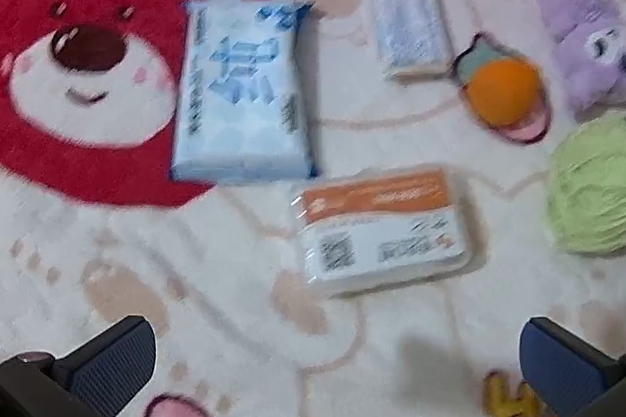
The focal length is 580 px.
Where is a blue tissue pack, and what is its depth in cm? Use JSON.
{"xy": [243, 93], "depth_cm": 32.2}
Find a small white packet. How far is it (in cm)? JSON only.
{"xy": [411, 28], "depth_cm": 35.0}
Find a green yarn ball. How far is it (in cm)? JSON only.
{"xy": [614, 185], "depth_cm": 28.1}
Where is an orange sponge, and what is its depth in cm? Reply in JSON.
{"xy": [507, 89], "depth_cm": 33.2}
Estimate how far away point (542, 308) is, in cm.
31.6
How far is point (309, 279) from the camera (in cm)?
28.7
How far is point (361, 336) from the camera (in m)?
0.302
